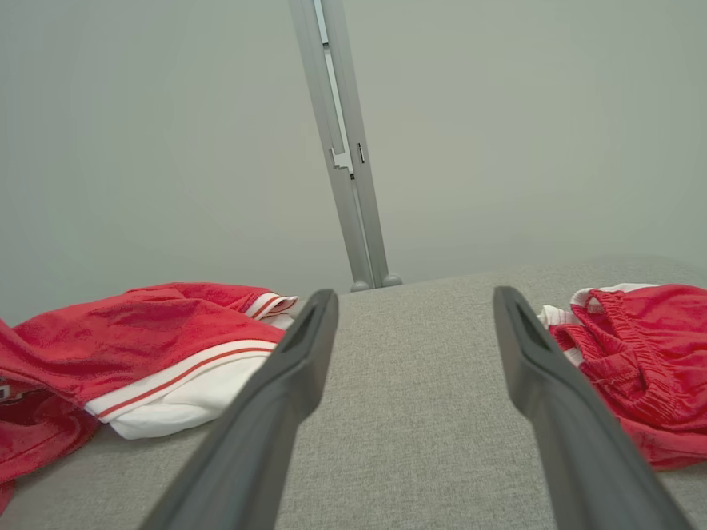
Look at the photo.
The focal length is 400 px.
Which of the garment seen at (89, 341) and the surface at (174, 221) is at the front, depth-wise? The garment seen at (89, 341)
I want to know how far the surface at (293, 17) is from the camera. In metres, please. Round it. 0.63 m
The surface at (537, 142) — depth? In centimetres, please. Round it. 67 cm
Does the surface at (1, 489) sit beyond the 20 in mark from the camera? No
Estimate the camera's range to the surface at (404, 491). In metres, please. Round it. 0.22 m
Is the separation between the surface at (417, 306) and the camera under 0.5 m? Yes
